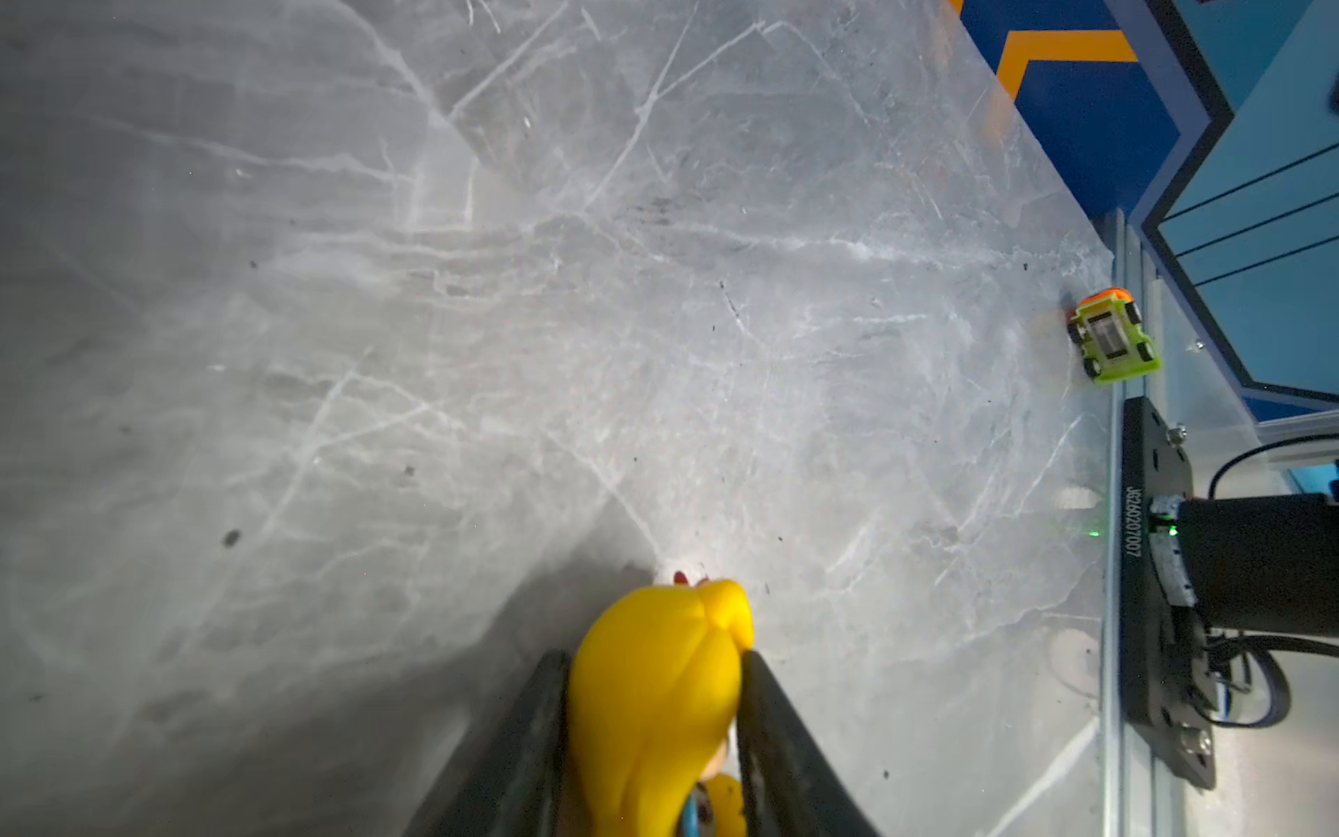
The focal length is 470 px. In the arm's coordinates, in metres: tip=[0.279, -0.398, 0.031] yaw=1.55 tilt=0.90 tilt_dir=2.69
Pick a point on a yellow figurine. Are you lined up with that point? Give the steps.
Yellow figurine: at (653, 689)
Where the gripper would land, going straight down: (648, 680)
Gap right in the image ≈ -0.006 m
Gap up in the image ≈ 0.001 m
Image right, in the arm's axes = (cos(yaw), sin(yaw)) = (cos(1.55), sin(1.55)) = (0.021, 1.000)
Image up, in the arm's axes = (-sin(yaw), cos(yaw)) = (-1.000, 0.021)
Move = gap right · image right + gap up · image up = -0.006 · (0.021, 1.000) + 0.001 · (-1.000, 0.021) = (-0.001, -0.006) m
Target = tip + move = (0.279, -0.398) + (-0.001, -0.006) = (0.278, -0.404) m
Length of the move = √((-0.001)² + (-0.006)²) = 0.006 m
Lined up (within 0.02 m)? 0.006 < 0.02, so yes
